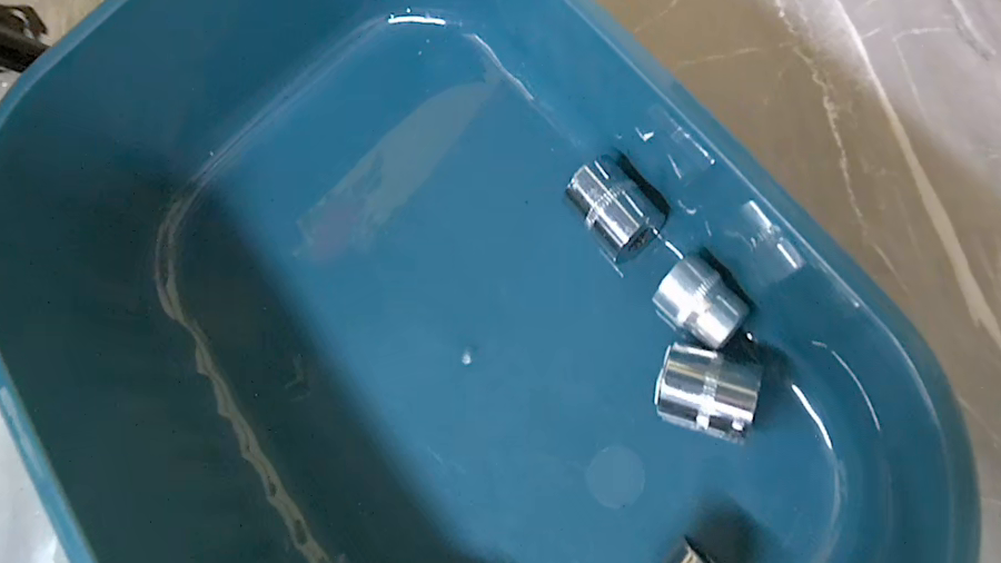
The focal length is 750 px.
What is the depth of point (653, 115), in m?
0.187
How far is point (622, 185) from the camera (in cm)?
22.2
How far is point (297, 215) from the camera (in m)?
0.255
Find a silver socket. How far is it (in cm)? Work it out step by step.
Pixel: (696, 302)
Edge pixels: (668, 272), (732, 337)
Apparent size = √((732 − 668)² + (337 − 272)²) = 91 px
Actual size ≈ 2.4 cm
Depth = focal length × actual size ÷ apparent size = 750 × 2.4 ÷ 91 = 19.8 cm
